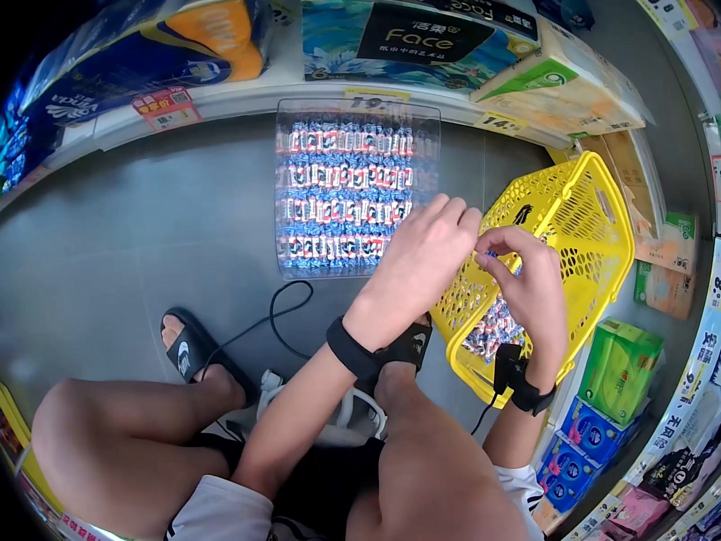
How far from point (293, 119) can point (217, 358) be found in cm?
49.6

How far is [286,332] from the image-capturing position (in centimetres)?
56.2

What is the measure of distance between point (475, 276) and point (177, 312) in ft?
2.010

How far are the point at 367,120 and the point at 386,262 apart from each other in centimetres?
32.7

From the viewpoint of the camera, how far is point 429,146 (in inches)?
19.74

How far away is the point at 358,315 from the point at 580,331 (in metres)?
0.505

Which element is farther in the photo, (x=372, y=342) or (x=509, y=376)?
(x=509, y=376)

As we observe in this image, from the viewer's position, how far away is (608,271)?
434 millimetres

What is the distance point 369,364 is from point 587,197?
55.2 centimetres

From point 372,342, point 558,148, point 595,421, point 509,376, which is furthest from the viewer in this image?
point 595,421

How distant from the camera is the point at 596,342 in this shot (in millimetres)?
538

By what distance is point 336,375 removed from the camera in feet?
0.850

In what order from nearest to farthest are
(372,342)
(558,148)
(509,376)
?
(372,342), (509,376), (558,148)

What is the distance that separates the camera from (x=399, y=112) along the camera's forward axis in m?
0.467

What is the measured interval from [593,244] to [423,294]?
1.836 ft

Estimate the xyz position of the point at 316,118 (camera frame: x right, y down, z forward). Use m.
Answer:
(-0.085, -0.272, 0.442)

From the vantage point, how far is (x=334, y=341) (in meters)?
0.254

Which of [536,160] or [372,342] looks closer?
[372,342]

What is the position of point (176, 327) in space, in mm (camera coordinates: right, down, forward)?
(-405, 117, 498)

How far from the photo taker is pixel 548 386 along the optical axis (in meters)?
0.235

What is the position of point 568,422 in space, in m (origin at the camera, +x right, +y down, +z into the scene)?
(0.675, 0.504, 0.619)

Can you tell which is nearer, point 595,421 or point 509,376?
point 509,376

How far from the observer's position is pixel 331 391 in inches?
10.10
